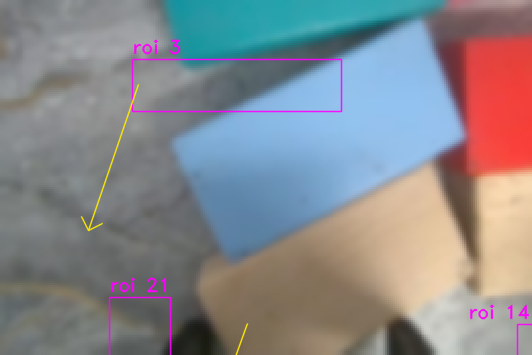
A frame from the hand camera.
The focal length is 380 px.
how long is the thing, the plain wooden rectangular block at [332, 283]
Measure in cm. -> 5.9 cm
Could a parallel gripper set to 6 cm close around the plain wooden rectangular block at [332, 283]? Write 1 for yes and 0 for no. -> 1
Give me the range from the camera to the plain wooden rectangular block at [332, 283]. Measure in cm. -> 8.6 cm
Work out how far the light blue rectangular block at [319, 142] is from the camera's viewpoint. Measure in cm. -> 8.2 cm
